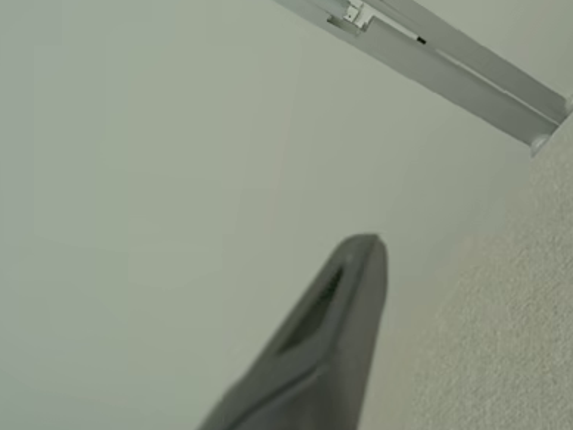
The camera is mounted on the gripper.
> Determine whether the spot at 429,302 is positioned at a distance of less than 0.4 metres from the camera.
no
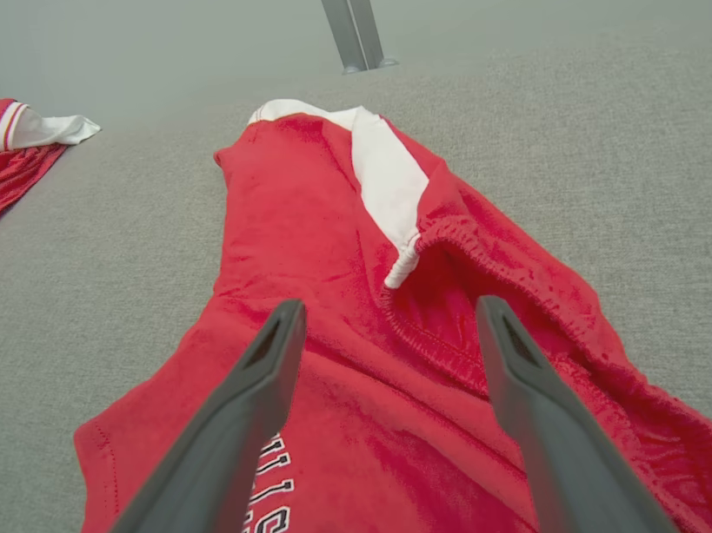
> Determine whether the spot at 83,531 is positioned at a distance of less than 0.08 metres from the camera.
no
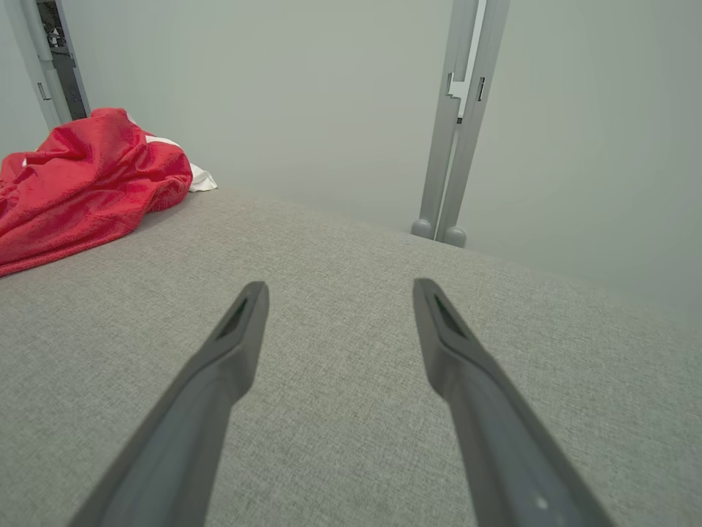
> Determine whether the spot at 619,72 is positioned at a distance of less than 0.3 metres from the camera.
no
